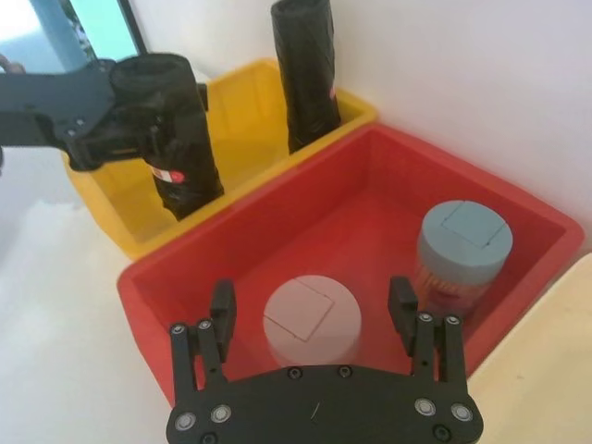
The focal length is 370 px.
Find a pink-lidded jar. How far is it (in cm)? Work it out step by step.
Location: (309, 318)
Edge pixels: (263, 321), (361, 317)
Size in the image = √((361 − 263)² + (321 − 317)²) = 98 px
Actual size ≈ 4.9 cm
Depth = focal length × actual size ÷ size in the image = 370 × 4.9 ÷ 98 = 18.5 cm
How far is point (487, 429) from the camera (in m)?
0.212
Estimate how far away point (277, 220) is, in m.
0.294
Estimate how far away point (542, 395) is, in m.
0.221
